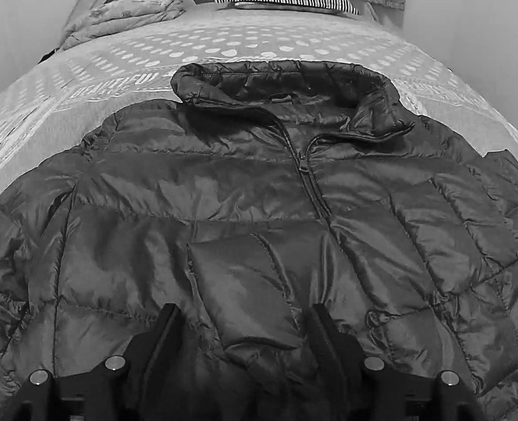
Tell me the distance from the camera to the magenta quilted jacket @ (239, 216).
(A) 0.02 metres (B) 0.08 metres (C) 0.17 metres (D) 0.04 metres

C

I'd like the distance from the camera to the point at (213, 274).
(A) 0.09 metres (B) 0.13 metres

B

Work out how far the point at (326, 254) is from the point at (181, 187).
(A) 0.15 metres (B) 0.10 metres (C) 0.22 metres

B

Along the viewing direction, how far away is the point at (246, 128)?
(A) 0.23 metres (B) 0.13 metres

A

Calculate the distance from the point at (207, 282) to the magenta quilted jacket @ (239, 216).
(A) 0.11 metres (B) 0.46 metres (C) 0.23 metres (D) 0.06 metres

D

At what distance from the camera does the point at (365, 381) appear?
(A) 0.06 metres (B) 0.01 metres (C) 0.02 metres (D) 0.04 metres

A

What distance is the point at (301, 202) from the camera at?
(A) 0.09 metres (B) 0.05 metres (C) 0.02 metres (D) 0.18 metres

D

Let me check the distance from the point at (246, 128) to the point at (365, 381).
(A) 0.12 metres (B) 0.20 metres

B

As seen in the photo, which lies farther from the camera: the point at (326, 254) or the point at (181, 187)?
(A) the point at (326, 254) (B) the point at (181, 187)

B

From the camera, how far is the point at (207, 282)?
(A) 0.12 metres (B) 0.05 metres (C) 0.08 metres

A

